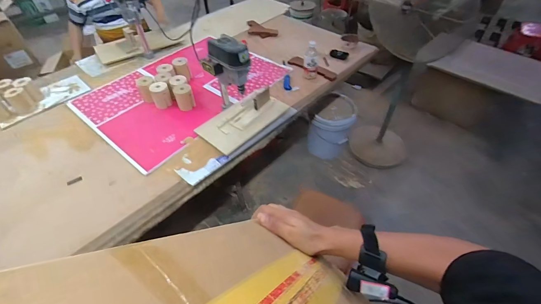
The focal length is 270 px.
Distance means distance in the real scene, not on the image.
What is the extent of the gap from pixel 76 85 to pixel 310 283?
157.6 cm

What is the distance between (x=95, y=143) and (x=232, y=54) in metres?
0.68

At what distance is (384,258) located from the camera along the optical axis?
37.3 centimetres

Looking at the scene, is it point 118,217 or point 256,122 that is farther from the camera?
point 256,122

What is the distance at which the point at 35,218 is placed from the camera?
34.35 inches

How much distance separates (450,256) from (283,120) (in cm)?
87.6

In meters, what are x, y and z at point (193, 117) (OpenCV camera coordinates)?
(-0.357, -0.159, 1.225)

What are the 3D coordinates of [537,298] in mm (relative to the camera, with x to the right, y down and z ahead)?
(245, 135, 244)

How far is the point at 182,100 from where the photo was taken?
1201 mm

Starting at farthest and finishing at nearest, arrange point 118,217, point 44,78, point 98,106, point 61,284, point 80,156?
point 44,78, point 98,106, point 80,156, point 118,217, point 61,284

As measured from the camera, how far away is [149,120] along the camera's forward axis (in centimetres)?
118.1

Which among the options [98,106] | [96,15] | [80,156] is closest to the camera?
[80,156]

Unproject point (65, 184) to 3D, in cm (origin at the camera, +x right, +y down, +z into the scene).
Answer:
(-74.7, 12.0, 96.8)

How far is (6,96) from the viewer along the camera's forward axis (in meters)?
1.18

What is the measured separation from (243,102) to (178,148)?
1.071 feet

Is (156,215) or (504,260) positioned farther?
(156,215)

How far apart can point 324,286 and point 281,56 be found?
1.55 metres

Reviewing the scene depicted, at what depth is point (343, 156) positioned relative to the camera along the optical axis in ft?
5.87

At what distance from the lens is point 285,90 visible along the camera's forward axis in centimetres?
130.4

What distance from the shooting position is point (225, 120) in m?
1.12

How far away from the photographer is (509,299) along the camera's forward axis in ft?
0.86

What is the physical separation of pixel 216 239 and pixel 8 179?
113.7cm

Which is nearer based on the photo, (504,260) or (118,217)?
(504,260)
